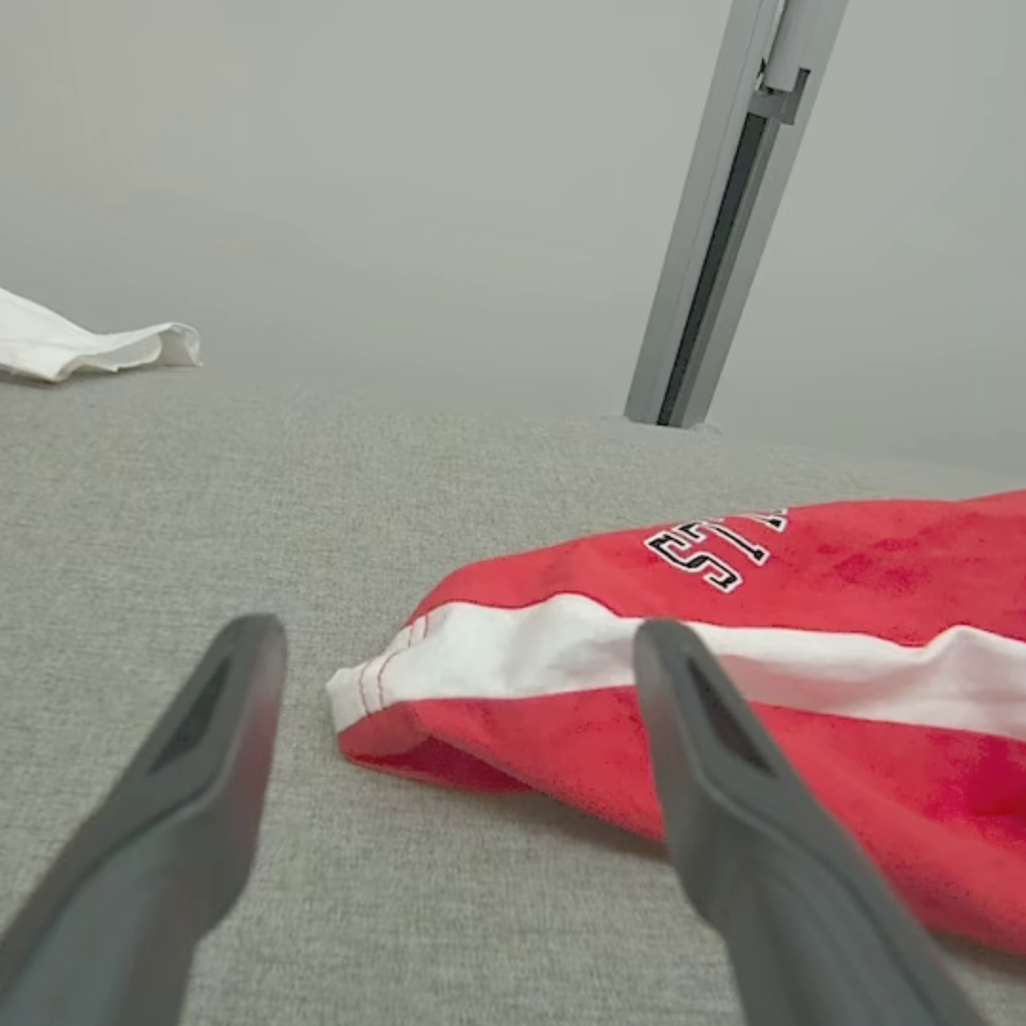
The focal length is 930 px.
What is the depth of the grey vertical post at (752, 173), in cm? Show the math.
Real span: about 7.2 cm
Opposite edges: (693, 155), (786, 184)
Apparent span = sqrt((786 - 693)^2 + (184 - 155)^2) = 97 px
Distance from the camera = focal length * real span / apparent span = 930 * 7.2 / 97 = 69.0 cm
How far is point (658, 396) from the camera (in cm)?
75.1
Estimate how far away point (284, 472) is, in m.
0.338
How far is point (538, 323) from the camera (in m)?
0.706
